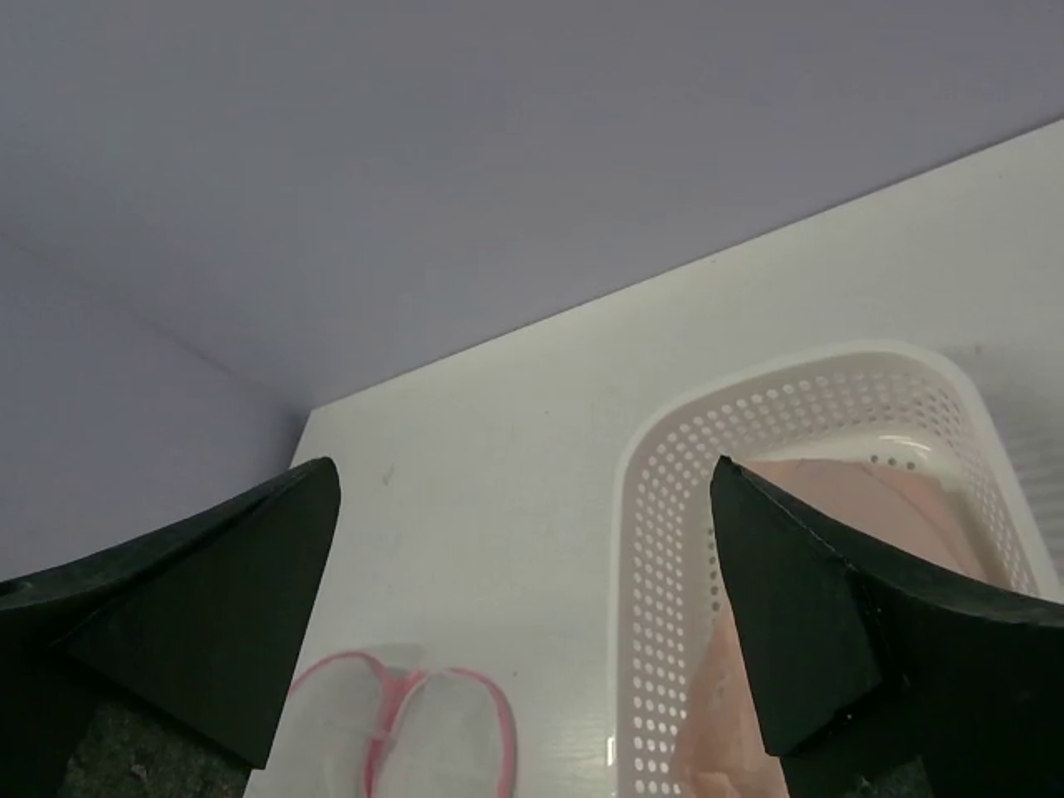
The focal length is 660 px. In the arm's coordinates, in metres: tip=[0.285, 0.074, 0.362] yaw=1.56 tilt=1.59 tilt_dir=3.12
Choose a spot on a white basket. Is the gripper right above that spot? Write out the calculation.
White basket: at (665, 549)
Spot straight below the gripper: (911, 762)
Error right in the picture: about -0.117 m
Error up in the picture: about 0.152 m
Picture right, in the arm's axes = (cos(yaw), sin(yaw)) = (cos(1.56), sin(1.56)) = (0.011, 1.000)
Picture up, in the arm's axes = (-sin(yaw), cos(yaw)) = (-1.000, 0.011)
Move = error right * picture right + error up * picture up = -0.117 * (0.011, 1.000) + 0.152 * (-1.000, 0.011) = (-0.153, -0.115) m
New position = tip + move = (0.285, 0.074) + (-0.153, -0.115) = (0.132, -0.041) m
Distance to move = sqrt((-0.153)^2 + (-0.115)^2) = 0.191 m
Lined up (within 0.02 m)? 0.191 >= 0.02, so no
